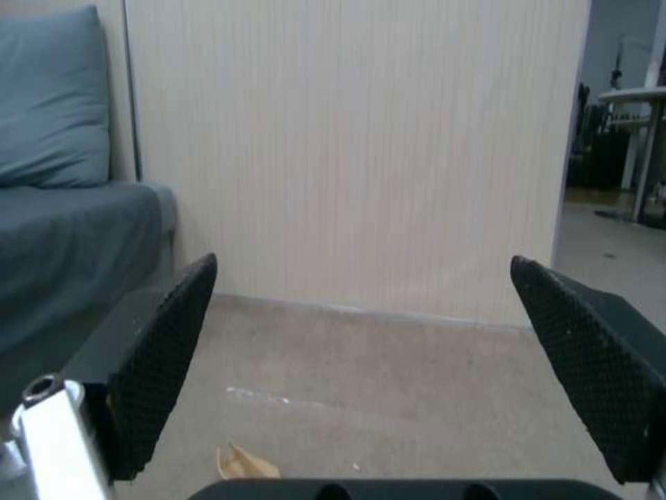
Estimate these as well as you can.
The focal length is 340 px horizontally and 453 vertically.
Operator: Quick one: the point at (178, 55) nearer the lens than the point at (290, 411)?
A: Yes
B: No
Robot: B: No
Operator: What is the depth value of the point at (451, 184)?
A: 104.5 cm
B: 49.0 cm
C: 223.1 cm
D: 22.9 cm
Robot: A: 104.5 cm
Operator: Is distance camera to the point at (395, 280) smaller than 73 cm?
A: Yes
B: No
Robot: B: No
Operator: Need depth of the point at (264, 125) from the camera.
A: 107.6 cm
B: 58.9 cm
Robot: A: 107.6 cm
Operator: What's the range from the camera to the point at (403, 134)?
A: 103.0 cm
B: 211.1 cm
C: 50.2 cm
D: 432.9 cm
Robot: A: 103.0 cm
